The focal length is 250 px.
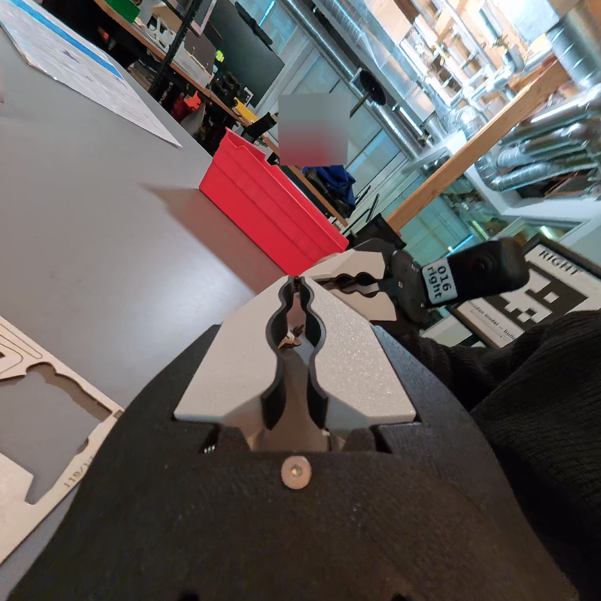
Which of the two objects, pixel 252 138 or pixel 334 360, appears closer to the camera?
pixel 334 360

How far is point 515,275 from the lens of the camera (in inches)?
7.46

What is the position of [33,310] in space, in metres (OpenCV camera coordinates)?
(-0.140, 0.006, 0.132)

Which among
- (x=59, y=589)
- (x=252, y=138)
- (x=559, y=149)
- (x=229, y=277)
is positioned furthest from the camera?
(x=252, y=138)

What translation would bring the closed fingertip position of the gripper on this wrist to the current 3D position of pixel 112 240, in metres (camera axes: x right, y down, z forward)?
(-0.154, -0.035, 0.054)

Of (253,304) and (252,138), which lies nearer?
(253,304)

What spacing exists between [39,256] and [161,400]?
0.159 meters

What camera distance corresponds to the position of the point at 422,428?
0.062 m

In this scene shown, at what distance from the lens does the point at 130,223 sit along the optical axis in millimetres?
237

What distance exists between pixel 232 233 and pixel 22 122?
23.0cm

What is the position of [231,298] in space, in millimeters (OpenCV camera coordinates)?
(-75, -2, 274)

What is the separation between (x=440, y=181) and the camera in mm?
2536

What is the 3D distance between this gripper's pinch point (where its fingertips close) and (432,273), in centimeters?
16.4

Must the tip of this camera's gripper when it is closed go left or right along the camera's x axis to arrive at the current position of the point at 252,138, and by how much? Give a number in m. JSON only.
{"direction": "left", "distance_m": 0.673}

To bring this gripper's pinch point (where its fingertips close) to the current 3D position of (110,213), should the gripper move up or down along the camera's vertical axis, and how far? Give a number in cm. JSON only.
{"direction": "up", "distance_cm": 6.3}

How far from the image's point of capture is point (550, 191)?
3.143 meters

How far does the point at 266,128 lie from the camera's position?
3447 mm

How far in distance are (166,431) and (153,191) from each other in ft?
1.094

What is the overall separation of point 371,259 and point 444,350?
0.848ft

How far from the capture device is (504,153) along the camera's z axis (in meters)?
3.176

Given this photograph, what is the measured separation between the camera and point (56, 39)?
0.407 meters

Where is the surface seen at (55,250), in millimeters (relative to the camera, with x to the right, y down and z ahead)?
(-160, -32, 164)

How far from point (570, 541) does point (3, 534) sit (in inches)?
12.17

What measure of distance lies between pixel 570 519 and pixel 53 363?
1.110 feet

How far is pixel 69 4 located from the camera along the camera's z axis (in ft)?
5.185

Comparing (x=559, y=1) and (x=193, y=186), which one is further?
(x=559, y=1)

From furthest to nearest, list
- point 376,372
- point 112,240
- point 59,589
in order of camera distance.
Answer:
point 112,240 > point 376,372 > point 59,589
